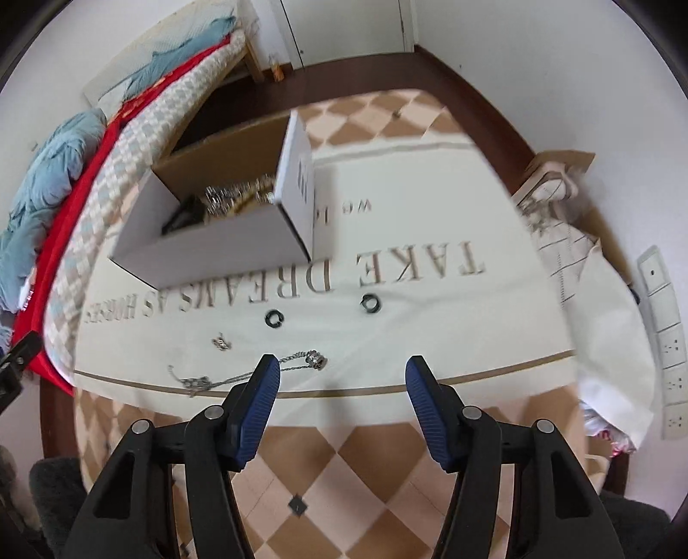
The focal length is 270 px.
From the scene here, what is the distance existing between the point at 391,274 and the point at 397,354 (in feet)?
0.19

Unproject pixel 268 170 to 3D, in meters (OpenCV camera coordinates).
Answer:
(-0.078, -0.129, 0.252)

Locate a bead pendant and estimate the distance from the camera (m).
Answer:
[316,360], 0.177 m

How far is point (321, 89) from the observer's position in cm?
121.0

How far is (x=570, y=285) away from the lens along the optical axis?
380mm

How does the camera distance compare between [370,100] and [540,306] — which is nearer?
[540,306]

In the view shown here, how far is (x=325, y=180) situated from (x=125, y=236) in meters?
0.21

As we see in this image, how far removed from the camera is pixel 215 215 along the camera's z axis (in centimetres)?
25.3

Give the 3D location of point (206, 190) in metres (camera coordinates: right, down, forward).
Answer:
(-0.156, -0.117, 0.261)

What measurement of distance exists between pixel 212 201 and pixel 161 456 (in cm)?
27.1

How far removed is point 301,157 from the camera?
19.4cm

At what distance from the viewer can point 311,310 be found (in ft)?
0.63

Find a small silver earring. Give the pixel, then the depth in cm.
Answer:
(222, 343), 19.6 cm

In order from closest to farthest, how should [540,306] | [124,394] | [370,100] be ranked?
[540,306]
[124,394]
[370,100]

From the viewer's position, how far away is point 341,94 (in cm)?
113.7

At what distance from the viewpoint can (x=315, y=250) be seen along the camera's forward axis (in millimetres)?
213

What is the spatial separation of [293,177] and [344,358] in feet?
0.42

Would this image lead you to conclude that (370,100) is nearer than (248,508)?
No

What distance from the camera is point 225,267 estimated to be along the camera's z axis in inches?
8.08
